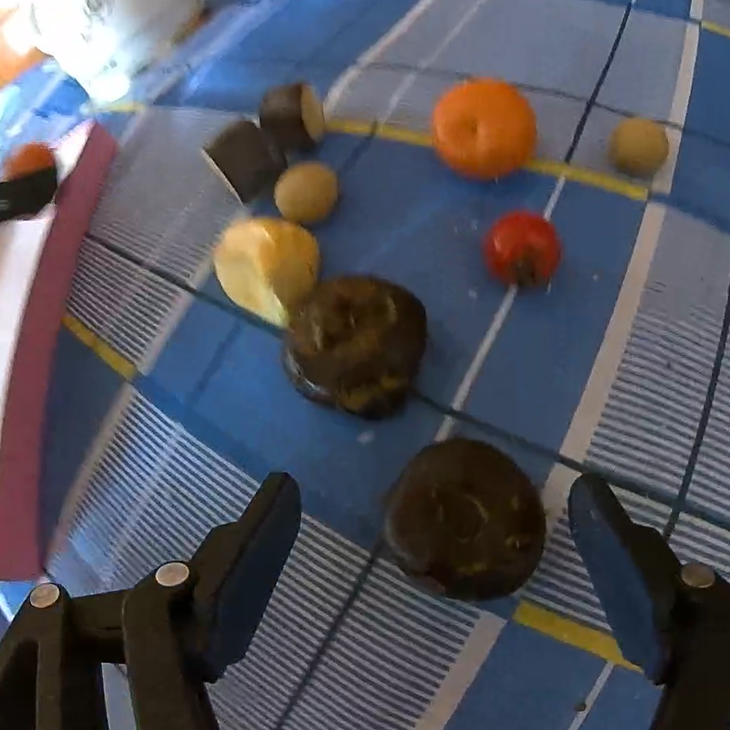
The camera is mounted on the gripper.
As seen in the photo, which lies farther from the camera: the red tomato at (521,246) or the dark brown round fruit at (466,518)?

That would be the red tomato.

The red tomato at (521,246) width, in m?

Maybe 0.026 m.

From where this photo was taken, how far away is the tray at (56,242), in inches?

Its depth is about 8.1 in.

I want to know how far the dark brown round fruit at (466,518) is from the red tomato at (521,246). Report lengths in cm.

Roughly 8.6 cm.

